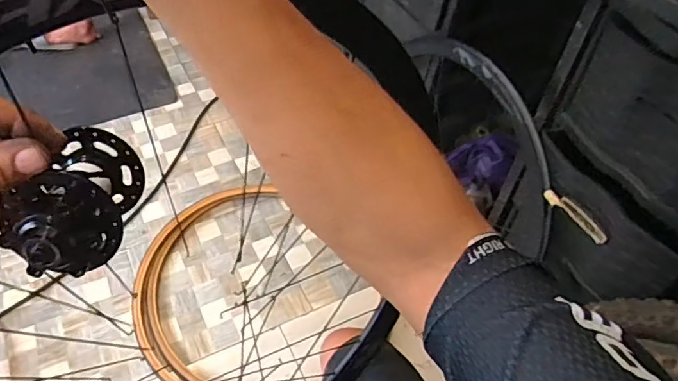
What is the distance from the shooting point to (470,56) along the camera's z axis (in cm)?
99.5

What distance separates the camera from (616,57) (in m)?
0.779

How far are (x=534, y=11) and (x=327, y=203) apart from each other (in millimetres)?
752

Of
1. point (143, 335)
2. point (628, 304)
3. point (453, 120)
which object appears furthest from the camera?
point (453, 120)

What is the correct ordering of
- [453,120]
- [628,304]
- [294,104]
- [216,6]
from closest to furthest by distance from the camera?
[216,6], [294,104], [628,304], [453,120]

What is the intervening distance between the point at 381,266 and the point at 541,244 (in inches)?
30.38

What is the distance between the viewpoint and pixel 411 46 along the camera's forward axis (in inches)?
46.65

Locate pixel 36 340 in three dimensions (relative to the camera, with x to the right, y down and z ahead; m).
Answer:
(-0.765, 0.380, 1.223)

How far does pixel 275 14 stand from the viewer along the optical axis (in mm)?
216

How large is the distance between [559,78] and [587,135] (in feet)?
0.344

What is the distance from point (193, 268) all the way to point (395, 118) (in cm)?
120.7

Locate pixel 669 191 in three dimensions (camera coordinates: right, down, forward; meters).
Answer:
(0.465, 0.001, 0.769)

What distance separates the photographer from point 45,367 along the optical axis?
1.194 metres

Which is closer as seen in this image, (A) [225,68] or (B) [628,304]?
(A) [225,68]

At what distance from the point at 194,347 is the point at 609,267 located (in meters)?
0.903

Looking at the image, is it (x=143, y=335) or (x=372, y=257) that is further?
(x=143, y=335)

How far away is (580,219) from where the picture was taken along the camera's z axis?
869mm

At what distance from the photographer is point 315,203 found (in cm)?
26.6

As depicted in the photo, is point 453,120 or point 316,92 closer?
point 316,92

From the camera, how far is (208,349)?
122.2 cm

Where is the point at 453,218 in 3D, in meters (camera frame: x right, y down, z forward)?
(0.059, 0.015, 0.275)

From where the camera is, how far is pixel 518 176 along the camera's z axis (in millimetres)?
1009

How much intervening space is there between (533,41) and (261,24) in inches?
31.39
